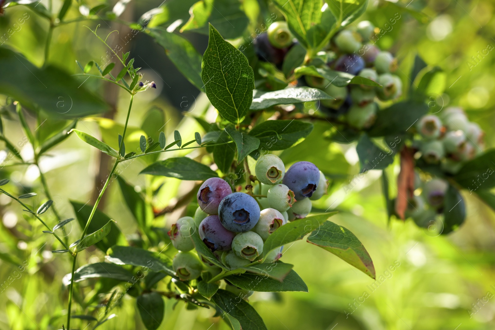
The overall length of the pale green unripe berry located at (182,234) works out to 1.3 centimeters.
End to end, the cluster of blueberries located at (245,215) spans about 6.0 centimeters.
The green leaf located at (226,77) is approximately 1.7 centimeters in width.
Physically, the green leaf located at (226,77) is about 3.5 centimeters in length.
